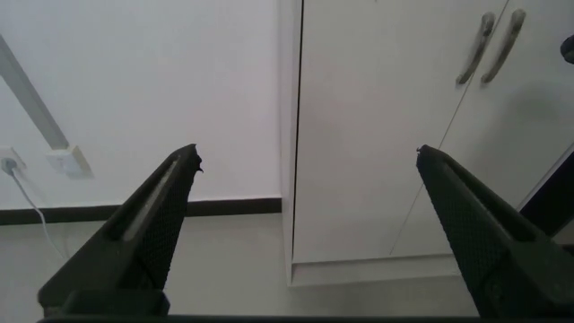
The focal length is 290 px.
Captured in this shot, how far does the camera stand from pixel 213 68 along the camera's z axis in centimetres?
71.0

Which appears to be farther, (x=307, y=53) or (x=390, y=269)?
(x=390, y=269)

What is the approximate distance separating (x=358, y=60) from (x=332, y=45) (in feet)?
0.15

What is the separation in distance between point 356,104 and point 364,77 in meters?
0.04

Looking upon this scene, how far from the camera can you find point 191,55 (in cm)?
68.7

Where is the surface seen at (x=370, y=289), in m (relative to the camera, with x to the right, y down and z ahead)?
(0.269, 0.388, 0.901)

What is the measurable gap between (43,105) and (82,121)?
0.293 feet

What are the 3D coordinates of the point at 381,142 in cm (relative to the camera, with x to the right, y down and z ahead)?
(17.4, -4.0, 52.1)

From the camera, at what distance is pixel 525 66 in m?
0.45

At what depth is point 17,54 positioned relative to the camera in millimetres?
652

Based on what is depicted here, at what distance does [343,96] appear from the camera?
17.76 inches

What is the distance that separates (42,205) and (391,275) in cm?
115.1

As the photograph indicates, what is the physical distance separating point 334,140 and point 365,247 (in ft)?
1.25

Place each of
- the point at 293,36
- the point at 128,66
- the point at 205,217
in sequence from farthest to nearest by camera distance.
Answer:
the point at 205,217, the point at 128,66, the point at 293,36

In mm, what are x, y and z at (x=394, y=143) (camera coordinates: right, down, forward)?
(198, -39, 525)

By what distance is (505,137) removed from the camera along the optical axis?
0.54 m

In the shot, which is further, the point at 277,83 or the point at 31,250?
the point at 31,250

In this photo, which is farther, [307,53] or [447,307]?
[447,307]

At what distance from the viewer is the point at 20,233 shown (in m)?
0.96

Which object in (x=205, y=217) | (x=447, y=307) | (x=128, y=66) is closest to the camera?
(x=128, y=66)

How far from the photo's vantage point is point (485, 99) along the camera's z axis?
0.48 m

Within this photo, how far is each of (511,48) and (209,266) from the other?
2.972ft

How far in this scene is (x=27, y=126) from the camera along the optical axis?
0.76 m
